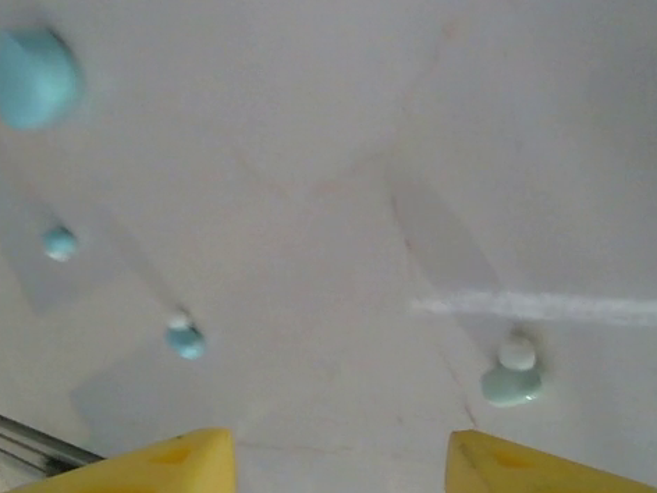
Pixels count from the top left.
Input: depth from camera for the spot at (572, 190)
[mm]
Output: 161 mm
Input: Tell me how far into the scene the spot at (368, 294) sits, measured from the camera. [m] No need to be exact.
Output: 0.22 m
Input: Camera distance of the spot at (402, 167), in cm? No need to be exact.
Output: 19 cm
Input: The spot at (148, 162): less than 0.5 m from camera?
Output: yes
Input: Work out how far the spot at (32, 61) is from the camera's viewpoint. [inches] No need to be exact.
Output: 10 in
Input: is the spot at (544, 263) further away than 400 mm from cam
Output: no
